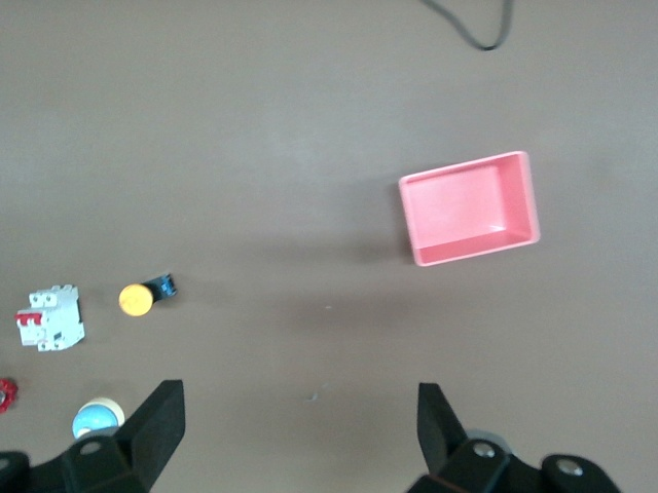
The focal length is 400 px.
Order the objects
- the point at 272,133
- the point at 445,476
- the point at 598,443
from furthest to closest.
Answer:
the point at 598,443, the point at 272,133, the point at 445,476

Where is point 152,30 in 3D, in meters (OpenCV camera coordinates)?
(-0.229, -0.279, 0.504)

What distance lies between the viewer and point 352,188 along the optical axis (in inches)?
20.76

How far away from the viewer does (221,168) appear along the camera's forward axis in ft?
1.730

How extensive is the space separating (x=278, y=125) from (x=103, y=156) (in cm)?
23.9

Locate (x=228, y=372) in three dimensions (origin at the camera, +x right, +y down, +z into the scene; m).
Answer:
(-0.147, 0.178, 0.567)

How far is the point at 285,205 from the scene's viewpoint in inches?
20.96

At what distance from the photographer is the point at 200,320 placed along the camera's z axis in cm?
55.7

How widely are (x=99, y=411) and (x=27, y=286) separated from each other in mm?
204

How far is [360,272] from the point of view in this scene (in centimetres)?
54.3

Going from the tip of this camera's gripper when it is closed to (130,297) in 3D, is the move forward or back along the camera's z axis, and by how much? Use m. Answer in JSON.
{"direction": "forward", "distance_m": 0.308}

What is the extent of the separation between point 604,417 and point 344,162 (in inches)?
20.32

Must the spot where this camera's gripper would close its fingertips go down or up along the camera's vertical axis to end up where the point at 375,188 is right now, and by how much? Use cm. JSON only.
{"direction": "up", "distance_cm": 13.9}

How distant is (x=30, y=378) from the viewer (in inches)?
22.65

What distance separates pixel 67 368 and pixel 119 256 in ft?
0.618

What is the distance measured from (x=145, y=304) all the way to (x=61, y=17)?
0.384 m

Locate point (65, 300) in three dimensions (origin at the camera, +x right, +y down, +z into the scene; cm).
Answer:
(-35.7, 7.0, 52.9)

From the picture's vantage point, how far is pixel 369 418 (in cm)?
57.2

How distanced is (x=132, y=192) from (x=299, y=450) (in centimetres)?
43.7

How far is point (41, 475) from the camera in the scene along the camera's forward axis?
103 millimetres

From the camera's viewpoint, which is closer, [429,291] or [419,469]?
[429,291]

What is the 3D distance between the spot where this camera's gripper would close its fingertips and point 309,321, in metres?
0.393

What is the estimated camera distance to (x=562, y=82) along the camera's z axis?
1.648 ft

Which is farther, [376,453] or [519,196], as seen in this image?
[376,453]

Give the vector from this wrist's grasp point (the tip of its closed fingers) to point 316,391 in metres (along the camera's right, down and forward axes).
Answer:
(-0.011, 0.146, 0.404)

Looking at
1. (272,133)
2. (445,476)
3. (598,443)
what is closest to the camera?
(445,476)

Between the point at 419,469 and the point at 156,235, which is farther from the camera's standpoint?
the point at 419,469
